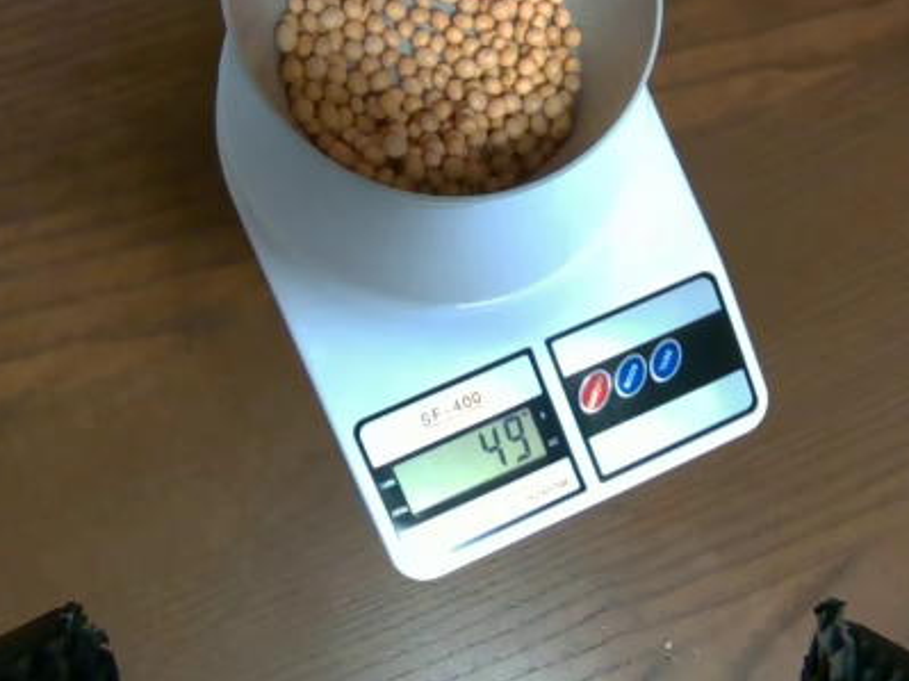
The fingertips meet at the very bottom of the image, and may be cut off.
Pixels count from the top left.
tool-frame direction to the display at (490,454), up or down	down
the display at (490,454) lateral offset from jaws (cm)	1.1 to the right
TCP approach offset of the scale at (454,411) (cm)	15.7
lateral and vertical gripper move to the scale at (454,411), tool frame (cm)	0.1 to the left, 4.3 down
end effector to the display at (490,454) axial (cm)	15.5
